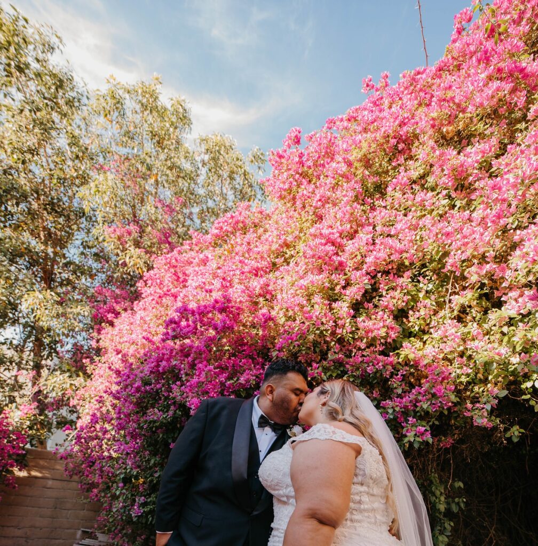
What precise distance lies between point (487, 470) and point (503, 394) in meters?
1.56

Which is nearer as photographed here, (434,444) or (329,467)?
(329,467)

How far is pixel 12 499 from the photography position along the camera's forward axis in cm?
691

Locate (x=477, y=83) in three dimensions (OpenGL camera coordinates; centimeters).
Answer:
(188, 171, -340)

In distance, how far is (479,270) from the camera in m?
2.79

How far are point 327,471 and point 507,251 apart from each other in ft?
7.57

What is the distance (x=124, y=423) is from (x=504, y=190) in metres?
4.22

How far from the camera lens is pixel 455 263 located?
291 centimetres

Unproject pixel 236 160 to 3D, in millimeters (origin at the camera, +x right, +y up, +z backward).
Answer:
(-818, 2848, -9547)

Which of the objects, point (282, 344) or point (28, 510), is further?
point (28, 510)

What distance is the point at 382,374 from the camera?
118 inches

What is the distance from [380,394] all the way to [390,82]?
146 inches

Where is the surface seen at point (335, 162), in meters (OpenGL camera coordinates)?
(0.76, 1.27, -4.34)

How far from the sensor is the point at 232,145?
967 centimetres

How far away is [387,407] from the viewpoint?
8.71 ft

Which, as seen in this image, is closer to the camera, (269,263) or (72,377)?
(269,263)

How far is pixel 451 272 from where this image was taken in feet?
10.1

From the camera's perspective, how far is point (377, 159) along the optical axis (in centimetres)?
412

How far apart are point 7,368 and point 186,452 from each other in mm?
8006

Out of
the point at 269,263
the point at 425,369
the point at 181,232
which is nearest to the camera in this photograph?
the point at 425,369

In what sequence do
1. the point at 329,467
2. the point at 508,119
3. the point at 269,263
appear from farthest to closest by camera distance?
the point at 269,263 > the point at 508,119 > the point at 329,467

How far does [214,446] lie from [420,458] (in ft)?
5.65

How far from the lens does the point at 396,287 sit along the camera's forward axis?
10.5ft
